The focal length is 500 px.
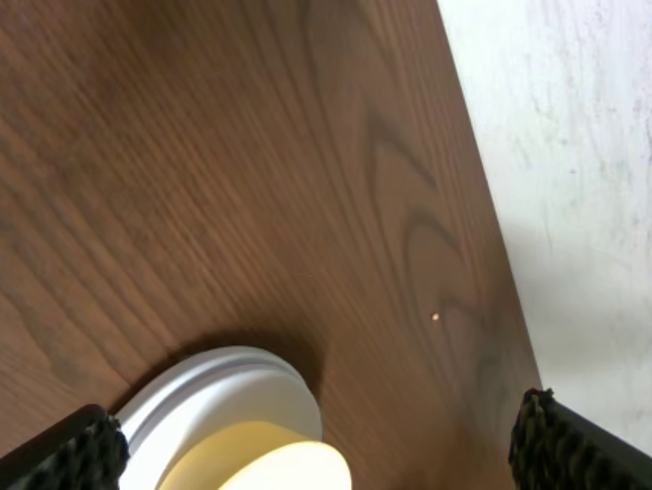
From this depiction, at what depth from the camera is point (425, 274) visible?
444mm

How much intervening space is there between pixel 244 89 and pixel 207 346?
0.502 ft

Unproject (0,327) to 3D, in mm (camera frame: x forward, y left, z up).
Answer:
(223, 149, -38)

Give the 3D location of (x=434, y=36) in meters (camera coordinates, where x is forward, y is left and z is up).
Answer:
(0.375, -0.081, 0.156)

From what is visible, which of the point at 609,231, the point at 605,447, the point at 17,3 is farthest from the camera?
the point at 609,231

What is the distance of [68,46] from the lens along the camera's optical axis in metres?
0.215

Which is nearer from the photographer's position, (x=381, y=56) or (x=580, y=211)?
(x=381, y=56)

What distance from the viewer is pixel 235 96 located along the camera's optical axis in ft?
0.903

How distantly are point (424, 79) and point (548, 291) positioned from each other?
0.298 metres

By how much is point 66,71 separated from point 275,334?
20.0cm

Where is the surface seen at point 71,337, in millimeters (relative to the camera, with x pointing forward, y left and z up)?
(245, 128, -46)

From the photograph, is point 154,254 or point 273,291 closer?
point 154,254

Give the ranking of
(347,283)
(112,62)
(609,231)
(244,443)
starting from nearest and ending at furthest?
1. (112,62)
2. (244,443)
3. (347,283)
4. (609,231)

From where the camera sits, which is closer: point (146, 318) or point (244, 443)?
point (244, 443)

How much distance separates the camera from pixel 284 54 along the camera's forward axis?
11.43 inches

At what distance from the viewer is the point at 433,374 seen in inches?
19.65

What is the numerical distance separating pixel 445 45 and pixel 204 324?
27.5 centimetres

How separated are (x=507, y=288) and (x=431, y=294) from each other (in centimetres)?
14.7

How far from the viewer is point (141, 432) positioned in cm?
25.2

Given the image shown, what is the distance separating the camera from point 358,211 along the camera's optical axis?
1.196ft

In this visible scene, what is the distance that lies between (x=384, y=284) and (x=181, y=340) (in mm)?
179

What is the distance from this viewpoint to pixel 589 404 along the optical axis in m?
0.685

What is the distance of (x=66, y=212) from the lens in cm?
23.1
